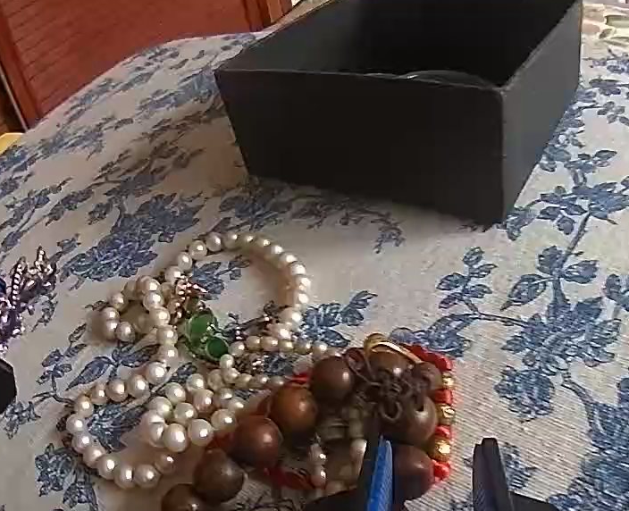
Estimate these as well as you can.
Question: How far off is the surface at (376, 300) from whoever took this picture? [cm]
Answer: 18.5 cm.

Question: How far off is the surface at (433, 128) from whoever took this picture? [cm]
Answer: 18.4 cm.

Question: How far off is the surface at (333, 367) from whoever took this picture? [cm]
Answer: 14.8 cm.

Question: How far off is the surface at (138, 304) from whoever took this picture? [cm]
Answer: 20.9 cm.

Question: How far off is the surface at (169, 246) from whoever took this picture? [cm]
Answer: 23.9 cm.

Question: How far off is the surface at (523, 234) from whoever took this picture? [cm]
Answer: 19.3 cm.

